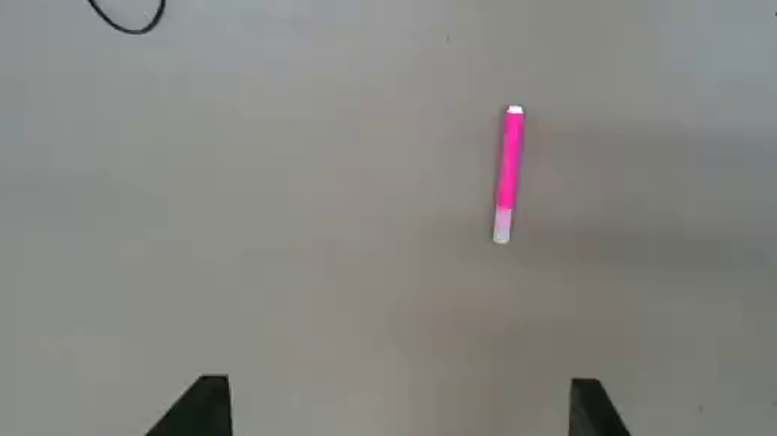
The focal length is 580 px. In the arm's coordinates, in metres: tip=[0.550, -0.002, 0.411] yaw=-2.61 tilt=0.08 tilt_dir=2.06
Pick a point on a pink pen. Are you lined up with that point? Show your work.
Pink pen: at (508, 173)
Going straight down, the gripper lands at: (434, 164)
Error right in the picture ≈ 0.071 m
Error up in the picture ≈ -0.008 m
Picture right, in the arm's axes = (cos(yaw), sin(yaw)) = (cos(-2.61), sin(-2.61)) = (-0.862, -0.507)
Picture up, in the arm's axes = (-sin(yaw), cos(yaw)) = (0.507, -0.862)
Move = error right · picture right + error up · picture up = 0.071 · (-0.862, -0.507) + (-0.008) · (0.507, -0.862) = (-0.065, -0.029) m
Goal = tip + move = (0.550, -0.002) + (-0.065, -0.029) = (0.485, -0.031) m
Distance to move = √((-0.065)² + (-0.029)²) = 0.071 m
Lined up (within 0.02 m)? 0.071 ≥ 0.02, so no
